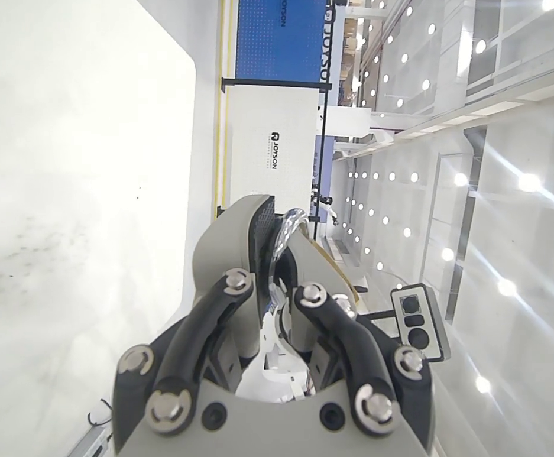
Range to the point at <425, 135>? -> Roughly 810.3cm.
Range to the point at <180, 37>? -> Roughly 196.4cm.
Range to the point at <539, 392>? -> Roughly 531.2cm.
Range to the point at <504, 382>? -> Roughly 593.6cm.
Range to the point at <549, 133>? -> Roughly 553.7cm.
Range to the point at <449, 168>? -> Roughly 753.5cm.
